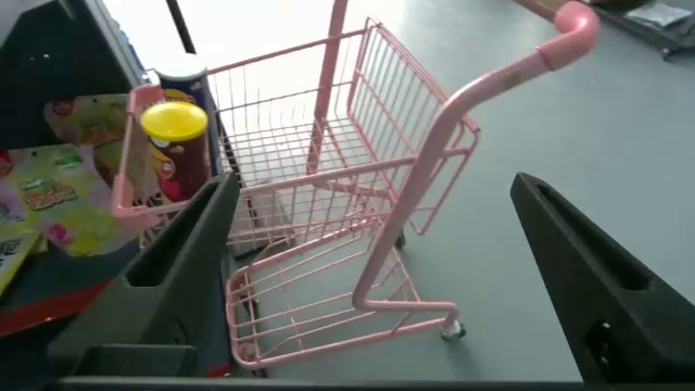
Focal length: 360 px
how far is the spot at pixel (282, 260) from the spot at pixel (368, 333) in real life
(in centimetres)
36.5
Find the depth of the spot at pixel (282, 260). (in centimetres)
119.2
Can you see whether the spot at pixel (686, 66) or the spot at pixel (401, 371) is farther from the camera?
spot at pixel (686, 66)
How far is the spot at pixel (368, 333) from me, looking through this camera in centimetres?
105.9
The spot at pixel (152, 221) or the spot at pixel (274, 316): which one is nearer the camera?
spot at pixel (152, 221)
